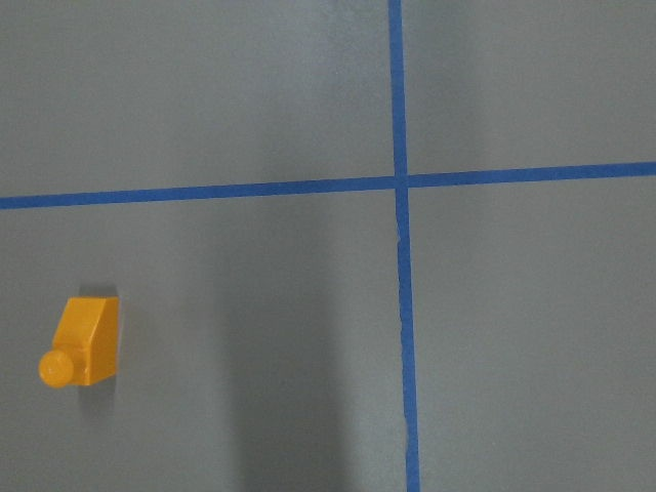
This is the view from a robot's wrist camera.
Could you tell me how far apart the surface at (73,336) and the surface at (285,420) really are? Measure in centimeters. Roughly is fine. 17 cm
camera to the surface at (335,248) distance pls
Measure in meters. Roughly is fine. 0.37 m
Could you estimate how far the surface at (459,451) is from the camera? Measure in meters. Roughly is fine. 0.36 m
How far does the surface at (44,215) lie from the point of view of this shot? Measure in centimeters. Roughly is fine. 40 cm
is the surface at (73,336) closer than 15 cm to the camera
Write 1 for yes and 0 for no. 0
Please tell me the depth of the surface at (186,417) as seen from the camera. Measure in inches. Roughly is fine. 15 in
